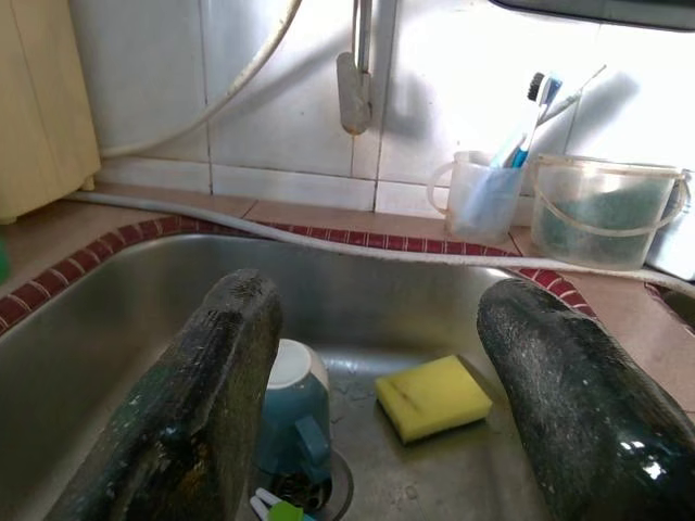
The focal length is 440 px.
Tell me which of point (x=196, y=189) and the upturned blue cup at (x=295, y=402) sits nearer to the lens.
The upturned blue cup at (x=295, y=402) is nearer.

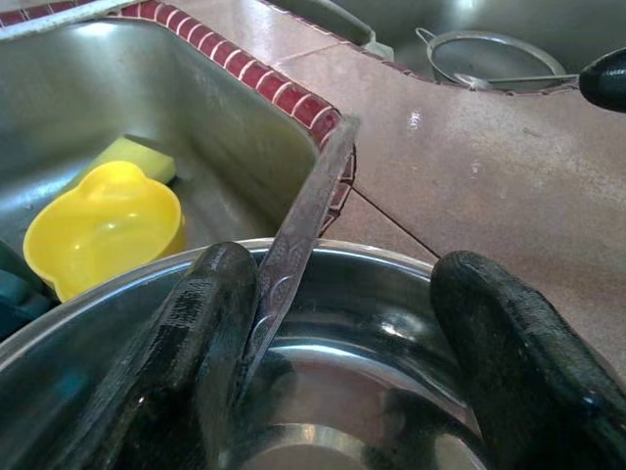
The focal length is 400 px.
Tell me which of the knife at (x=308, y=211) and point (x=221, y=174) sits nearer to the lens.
The knife at (x=308, y=211) is nearer.

